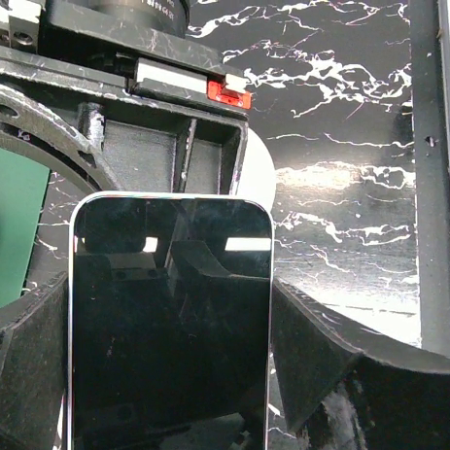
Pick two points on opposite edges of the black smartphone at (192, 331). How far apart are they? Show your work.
Physical size ≈ 6.9 cm
Endpoints: (68, 328), (268, 333)
Size in the image = √((268 - 68)² + (333 - 328)²) = 200 px
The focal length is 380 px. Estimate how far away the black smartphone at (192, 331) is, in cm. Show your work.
Distance = focal length × physical size / size in the image = 380 × 6.9 / 200 = 13.1 cm
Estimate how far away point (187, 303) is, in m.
0.128
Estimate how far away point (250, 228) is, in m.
0.132
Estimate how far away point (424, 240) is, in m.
0.362
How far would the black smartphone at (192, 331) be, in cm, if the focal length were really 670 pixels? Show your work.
Distance = focal length × physical size / size in the image = 670 × 6.9 / 200 = 23.1 cm
